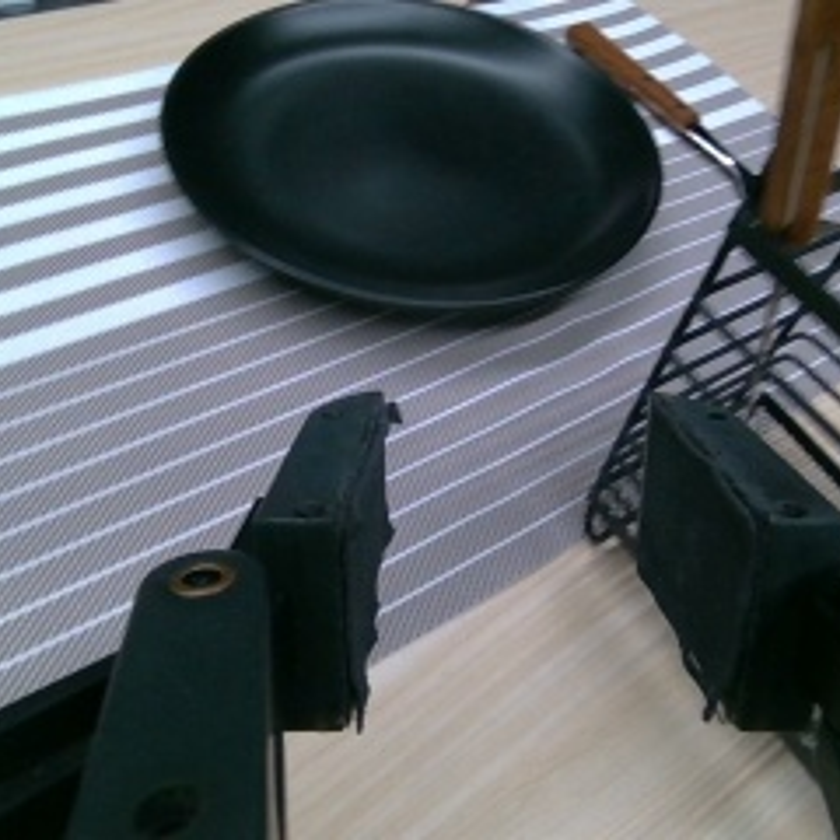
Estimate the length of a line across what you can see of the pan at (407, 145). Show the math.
Real size: about 20.4 cm
Edges: (166, 155), (656, 155)
Apparent size = 656 - 166 = 490 px
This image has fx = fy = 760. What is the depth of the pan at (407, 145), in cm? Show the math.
Distance from the camera = focal length * real size / apparent size = 760 * 20.4 / 490 = 31.6 cm
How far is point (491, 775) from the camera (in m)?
0.205
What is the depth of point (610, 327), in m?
0.306
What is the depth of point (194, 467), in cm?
24.5
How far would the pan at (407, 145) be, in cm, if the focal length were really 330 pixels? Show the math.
Distance from the camera = focal length * real size / apparent size = 330 * 20.4 / 490 = 13.7 cm
